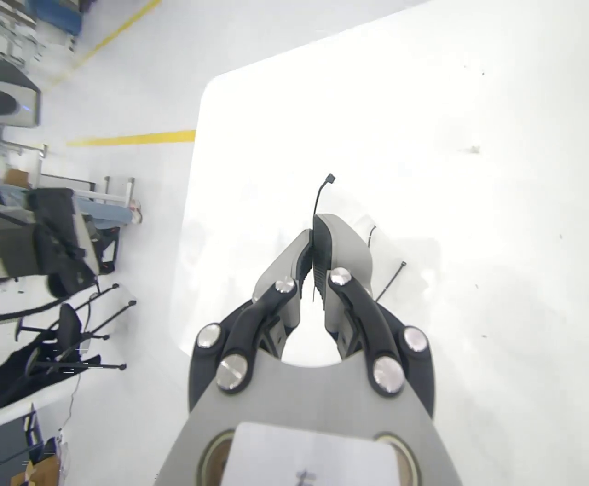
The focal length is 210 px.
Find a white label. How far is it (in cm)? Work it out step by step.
Position in the image: (267, 454)
Edges: (229, 454), (395, 454)
Span in the image = 395 − 229 = 166 px
Real span ≈ 3.8 cm
Distance from the camera = focal length × real span / span in the image = 210 × 3.8 / 166 = 4.8 cm
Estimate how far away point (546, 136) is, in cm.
18.5
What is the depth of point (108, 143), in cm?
249.2
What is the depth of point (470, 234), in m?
0.21
